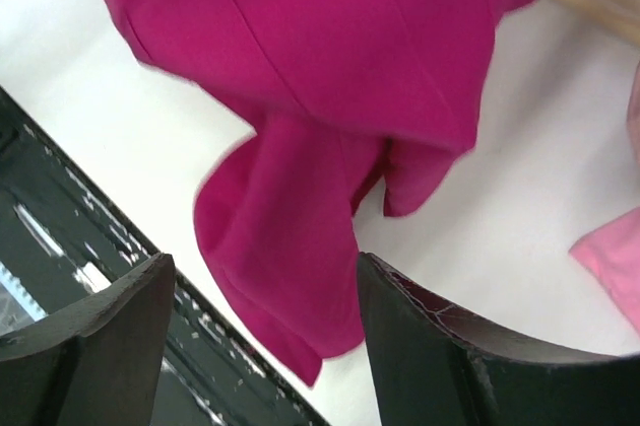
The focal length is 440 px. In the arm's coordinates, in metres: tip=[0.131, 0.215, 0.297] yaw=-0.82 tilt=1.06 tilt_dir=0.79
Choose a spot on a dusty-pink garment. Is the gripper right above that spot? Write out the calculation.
Dusty-pink garment: at (639, 255)
Going straight down, the gripper lands at: (282, 277)
Gap right in the picture ≈ 0.339 m
Gap up in the picture ≈ 0.022 m
Picture right, in the arm's axes = (cos(yaw), sin(yaw)) = (cos(-0.82), sin(-0.82)) = (0.682, -0.731)
Picture up, in the arm's axes = (-sin(yaw), cos(yaw)) = (0.731, 0.682)
Move = gap right × picture right + gap up × picture up = 0.339 × (0.682, -0.731) + 0.022 × (0.731, 0.682) = (0.247, -0.233) m
Target = tip + move = (0.131, 0.215) + (0.247, -0.233) = (0.378, -0.018) m
Distance to move = √(0.247² + (-0.233)²) = 0.340 m
Lined up (within 0.02 m)? 0.340 ≥ 0.02, so no
